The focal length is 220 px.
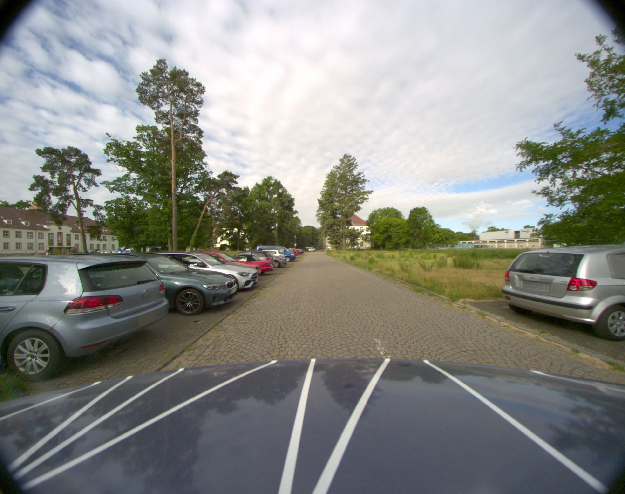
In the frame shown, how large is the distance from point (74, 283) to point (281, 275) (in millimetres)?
11533

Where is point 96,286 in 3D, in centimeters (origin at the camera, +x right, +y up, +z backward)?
(-313, -54, -315)

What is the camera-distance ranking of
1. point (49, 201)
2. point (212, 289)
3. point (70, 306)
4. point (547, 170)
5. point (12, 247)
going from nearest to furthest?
point (70, 306) → point (212, 289) → point (547, 170) → point (49, 201) → point (12, 247)

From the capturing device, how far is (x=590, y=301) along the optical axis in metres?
3.46

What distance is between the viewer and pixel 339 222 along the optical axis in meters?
74.8

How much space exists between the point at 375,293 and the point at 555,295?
4438 millimetres

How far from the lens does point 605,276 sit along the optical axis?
349cm

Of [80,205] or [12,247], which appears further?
[12,247]

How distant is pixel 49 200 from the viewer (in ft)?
133

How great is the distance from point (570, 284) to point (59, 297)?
755cm

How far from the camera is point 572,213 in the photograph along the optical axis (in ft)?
24.7

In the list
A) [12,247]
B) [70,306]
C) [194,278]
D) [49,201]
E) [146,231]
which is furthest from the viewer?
[12,247]

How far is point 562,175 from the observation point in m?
7.52

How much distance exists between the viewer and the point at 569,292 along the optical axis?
3612 millimetres

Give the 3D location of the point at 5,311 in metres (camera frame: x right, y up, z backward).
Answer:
(-3.63, -0.72, -2.58)

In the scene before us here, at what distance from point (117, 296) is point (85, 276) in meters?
0.47

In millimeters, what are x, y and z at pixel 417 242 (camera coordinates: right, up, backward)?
(26897, 1722, -56592)

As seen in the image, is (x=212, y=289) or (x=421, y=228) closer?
(x=212, y=289)

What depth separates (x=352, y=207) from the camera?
65054 mm

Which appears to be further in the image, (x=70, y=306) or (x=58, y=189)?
(x=58, y=189)

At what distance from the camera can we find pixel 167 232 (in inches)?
1793

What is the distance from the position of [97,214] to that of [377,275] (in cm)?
5931

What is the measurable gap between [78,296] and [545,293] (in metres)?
7.20
